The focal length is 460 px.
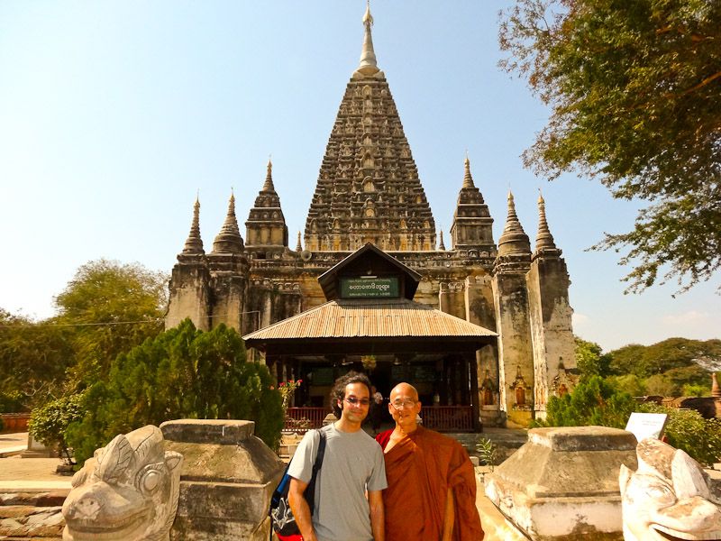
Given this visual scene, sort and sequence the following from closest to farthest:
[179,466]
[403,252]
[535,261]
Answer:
1. [179,466]
2. [535,261]
3. [403,252]

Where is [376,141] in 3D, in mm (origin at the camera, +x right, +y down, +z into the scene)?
(1167, -9573, 33688)

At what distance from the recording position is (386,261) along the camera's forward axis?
1599cm

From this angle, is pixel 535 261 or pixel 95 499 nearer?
pixel 95 499

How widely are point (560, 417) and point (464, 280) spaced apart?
40.2 feet

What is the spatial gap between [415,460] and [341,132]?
33.4 metres

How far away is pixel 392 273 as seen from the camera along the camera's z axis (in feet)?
52.9

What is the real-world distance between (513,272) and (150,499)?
18.5m

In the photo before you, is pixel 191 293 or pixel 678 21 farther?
pixel 191 293

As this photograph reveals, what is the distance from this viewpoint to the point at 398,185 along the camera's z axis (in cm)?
3189

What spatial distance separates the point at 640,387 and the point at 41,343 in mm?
45243

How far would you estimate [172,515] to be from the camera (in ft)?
9.89

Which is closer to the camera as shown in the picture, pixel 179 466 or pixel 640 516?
pixel 640 516

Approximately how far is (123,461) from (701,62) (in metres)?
8.55

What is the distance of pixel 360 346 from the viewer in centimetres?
1413

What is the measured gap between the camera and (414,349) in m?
14.2

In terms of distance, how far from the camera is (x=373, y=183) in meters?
31.5

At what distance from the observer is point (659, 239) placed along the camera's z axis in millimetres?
10391

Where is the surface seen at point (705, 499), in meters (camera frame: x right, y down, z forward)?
(1.84, 1.23, 2.43)

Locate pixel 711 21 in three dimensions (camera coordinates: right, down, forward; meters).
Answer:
(4.88, -3.46, 6.32)

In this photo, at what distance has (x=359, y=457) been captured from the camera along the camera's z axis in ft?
9.34

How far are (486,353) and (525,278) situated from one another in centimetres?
365

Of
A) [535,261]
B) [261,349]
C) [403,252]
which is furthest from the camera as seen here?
[403,252]
